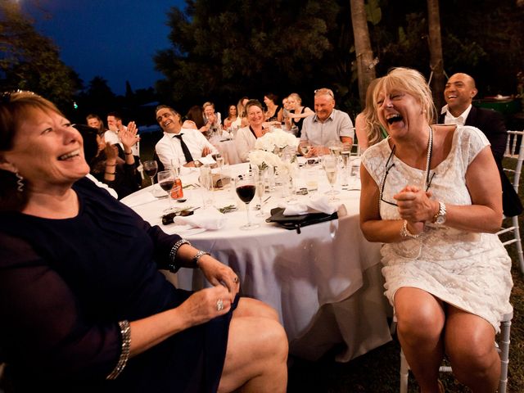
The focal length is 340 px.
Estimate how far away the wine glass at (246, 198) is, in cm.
190.1
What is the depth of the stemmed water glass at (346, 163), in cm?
257.9
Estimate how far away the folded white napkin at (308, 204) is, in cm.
189.8
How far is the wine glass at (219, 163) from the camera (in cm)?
305.9
